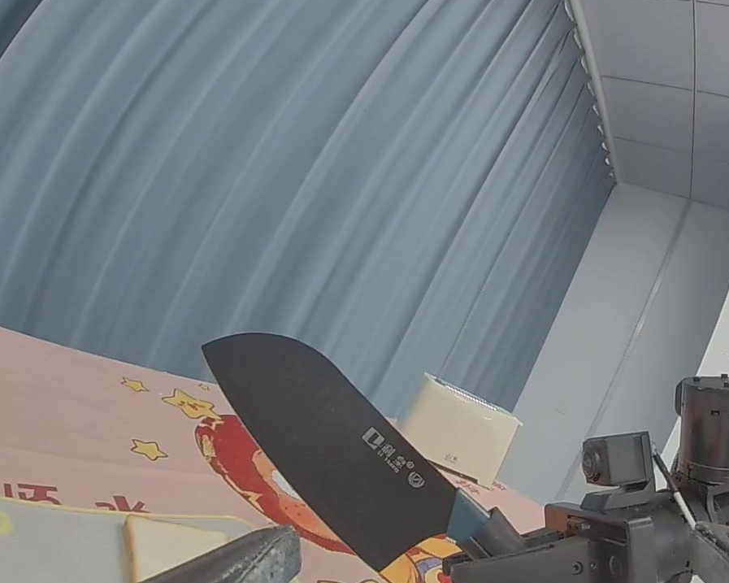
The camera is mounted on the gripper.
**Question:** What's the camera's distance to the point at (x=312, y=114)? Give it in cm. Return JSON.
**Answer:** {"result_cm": 123.5}

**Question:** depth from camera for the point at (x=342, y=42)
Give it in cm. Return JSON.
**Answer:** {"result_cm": 120.6}

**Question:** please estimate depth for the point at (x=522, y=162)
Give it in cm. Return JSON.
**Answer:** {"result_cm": 203.4}

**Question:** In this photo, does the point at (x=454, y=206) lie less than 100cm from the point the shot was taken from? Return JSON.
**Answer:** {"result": false}

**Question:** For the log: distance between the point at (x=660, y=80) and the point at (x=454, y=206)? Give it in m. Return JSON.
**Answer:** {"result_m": 1.486}

